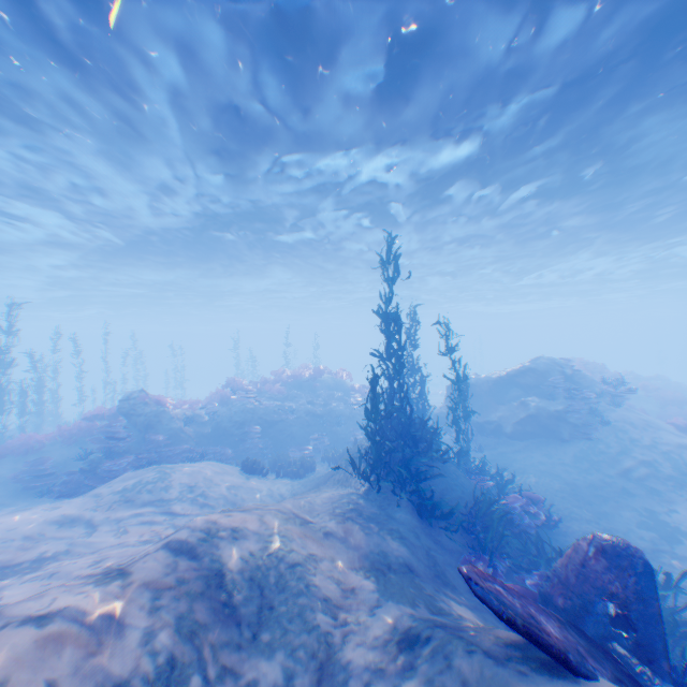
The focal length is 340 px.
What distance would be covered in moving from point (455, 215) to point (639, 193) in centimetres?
870

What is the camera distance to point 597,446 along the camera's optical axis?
14383mm

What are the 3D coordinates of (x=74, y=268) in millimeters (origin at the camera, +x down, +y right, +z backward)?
(-5983, -21564, -27547)

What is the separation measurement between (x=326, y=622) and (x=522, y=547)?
644cm

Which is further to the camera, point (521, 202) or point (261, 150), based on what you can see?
point (521, 202)

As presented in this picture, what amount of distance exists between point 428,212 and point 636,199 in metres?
10.5

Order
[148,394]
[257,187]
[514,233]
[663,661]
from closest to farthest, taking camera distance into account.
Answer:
[663,661] < [257,187] < [148,394] < [514,233]

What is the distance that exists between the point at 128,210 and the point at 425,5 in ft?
52.8

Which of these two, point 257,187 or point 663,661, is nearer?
point 663,661

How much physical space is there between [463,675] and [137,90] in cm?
1406

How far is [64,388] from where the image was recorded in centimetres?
7862

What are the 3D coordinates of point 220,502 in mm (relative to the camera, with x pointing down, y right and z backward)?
(4731, -3648, -10195)

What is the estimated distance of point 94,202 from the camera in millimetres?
16406

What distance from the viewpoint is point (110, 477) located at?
12.1 meters

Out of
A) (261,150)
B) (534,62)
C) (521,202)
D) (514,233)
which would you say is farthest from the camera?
(514,233)

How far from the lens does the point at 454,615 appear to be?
4.94 meters

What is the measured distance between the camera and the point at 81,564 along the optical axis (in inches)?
255

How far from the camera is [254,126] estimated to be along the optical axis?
37.4ft

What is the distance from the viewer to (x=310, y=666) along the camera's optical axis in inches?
141

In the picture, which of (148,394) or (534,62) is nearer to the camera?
(534,62)

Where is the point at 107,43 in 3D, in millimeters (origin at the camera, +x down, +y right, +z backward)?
(-7274, -5713, -8328)

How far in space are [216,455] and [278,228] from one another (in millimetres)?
12902

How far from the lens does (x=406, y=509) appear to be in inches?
308
